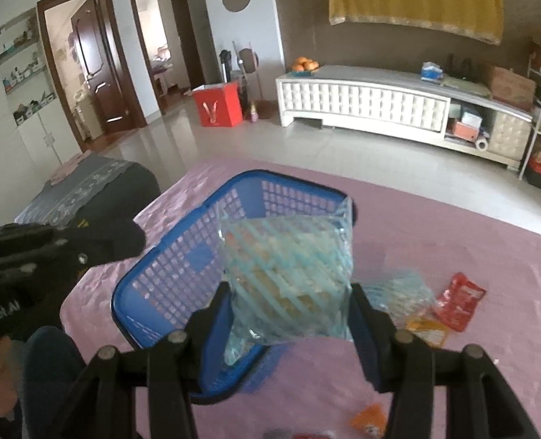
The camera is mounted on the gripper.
1. Give an estimate of the distance between the dark chair at x=95, y=198 and the orange packet at x=370, y=421. Tell me briefly.
Around 88.7 cm.
2. Tell me how far into the scene the red packet at x=461, y=302 sits, measured from the camera. Tell me briefly.
Its depth is about 26.7 cm.
3. what is distance of the orange packet at x=370, y=421 to the camera
Tell me briefly.
18.7 cm or so.
4. Where along the depth axis is the surface at x=354, y=321, counting from the camera? Tell me briefly.
Approximately 9.7 cm.
